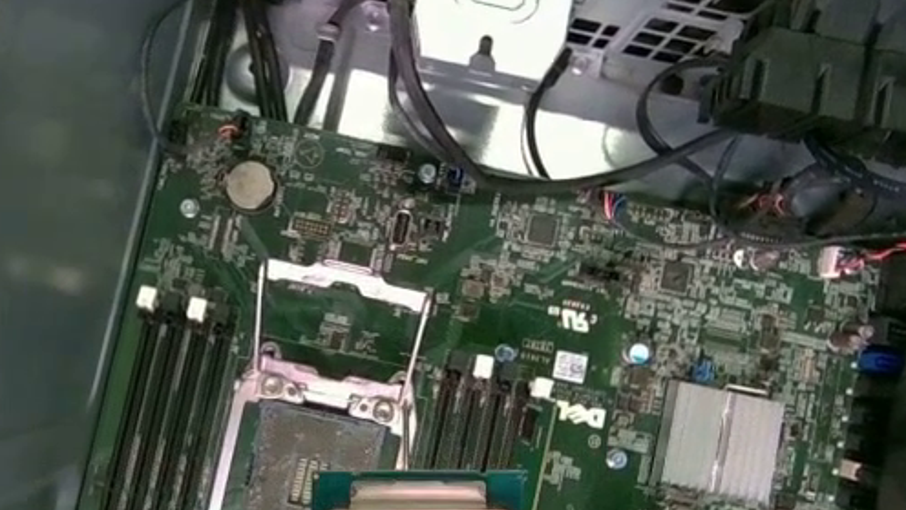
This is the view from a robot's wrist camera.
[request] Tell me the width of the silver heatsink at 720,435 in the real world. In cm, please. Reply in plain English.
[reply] In reality, the silver heatsink at 720,435 is 4.7 cm wide.
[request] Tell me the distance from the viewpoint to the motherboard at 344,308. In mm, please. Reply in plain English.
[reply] The motherboard at 344,308 lies at roughly 301 mm from the camera.
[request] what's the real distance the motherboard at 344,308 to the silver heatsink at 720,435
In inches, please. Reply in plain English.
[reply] The distance from the motherboard at 344,308 to the silver heatsink at 720,435 is 6.3 in.
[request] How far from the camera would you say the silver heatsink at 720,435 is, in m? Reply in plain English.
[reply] Looking through the camera, the silver heatsink at 720,435 is about 0.288 m away.
